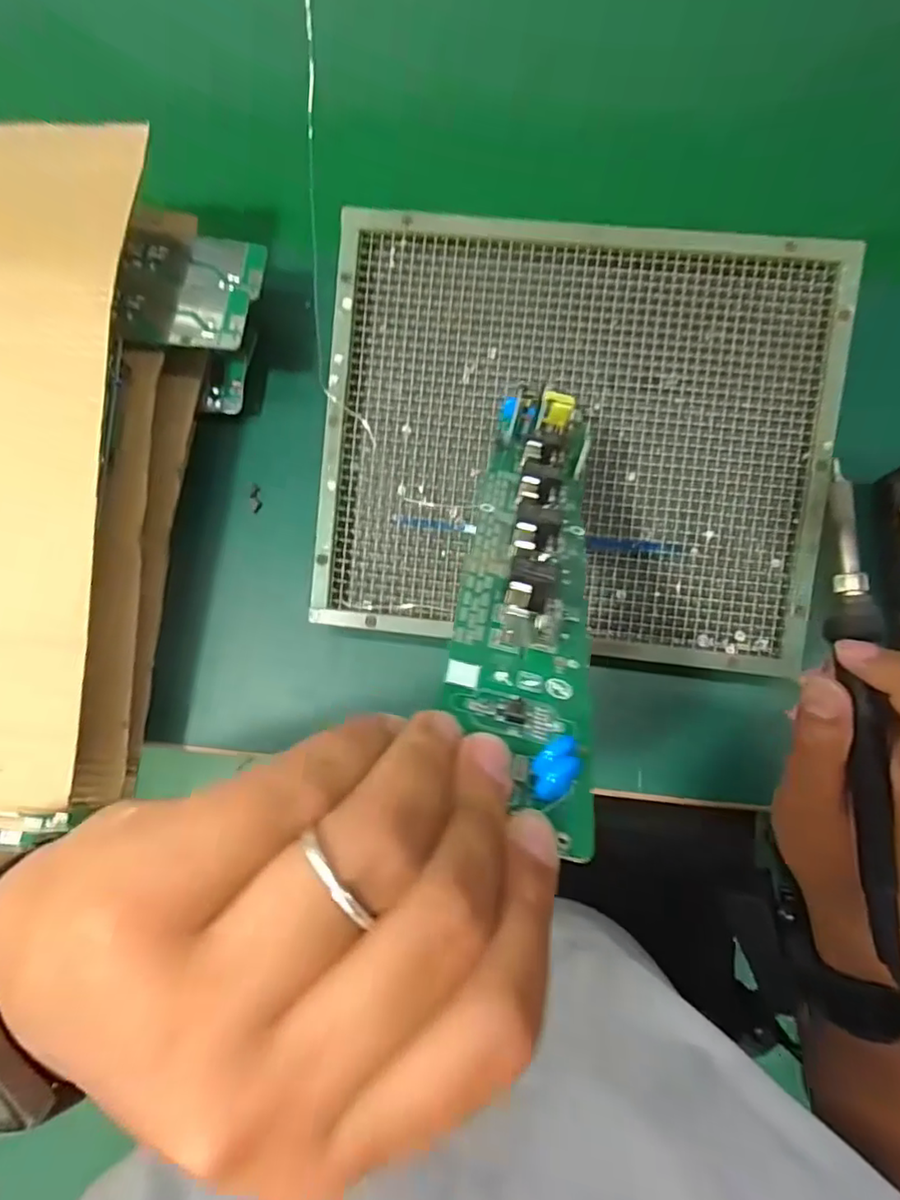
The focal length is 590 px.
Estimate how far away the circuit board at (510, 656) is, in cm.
23.5
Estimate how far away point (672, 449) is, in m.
0.352
